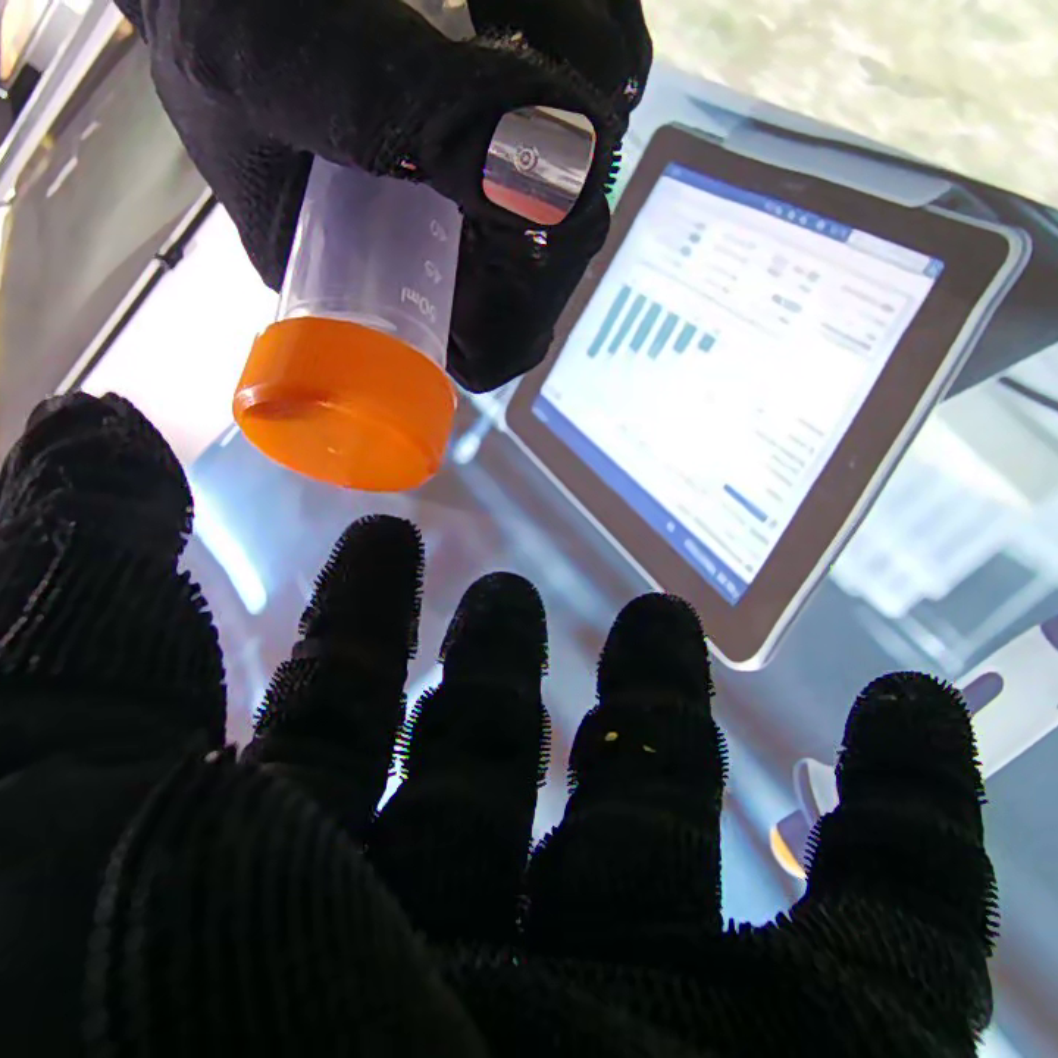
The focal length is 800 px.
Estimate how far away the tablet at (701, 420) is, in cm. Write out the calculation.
Actual size ≈ 37.7 cm
Edges: (622, 550), (845, 187)
Size in pixels = √((845 - 622)² + (550 - 187)²) = 426 px
Depth = focal length × actual size / size in pixels = 800 × 37.7 / 426 = 70.8 cm
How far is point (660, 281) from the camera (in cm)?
80.9
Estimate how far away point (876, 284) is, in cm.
66.0
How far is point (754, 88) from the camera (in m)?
0.642
